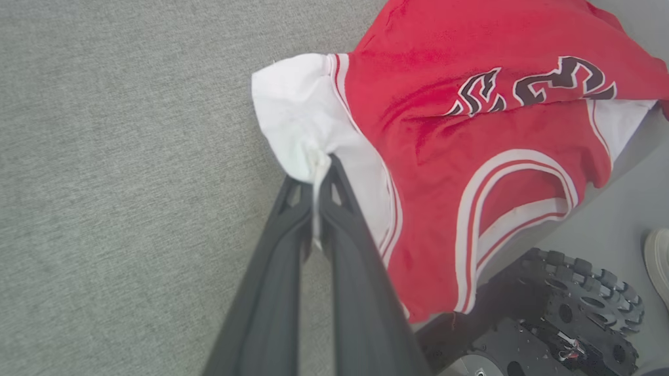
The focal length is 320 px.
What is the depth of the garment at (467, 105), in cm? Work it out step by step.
True size ≈ 23.3 cm
Endpoints: (385, 5), (562, 220)
Apparent size = sqrt((562 - 385)^2 + (220 - 5)^2) = 278 px
Depth = focal length * true size / apparent size = 320 * 23.3 / 278 = 26.8 cm
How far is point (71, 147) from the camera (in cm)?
17.3
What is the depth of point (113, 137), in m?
0.180
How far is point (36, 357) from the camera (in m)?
0.145
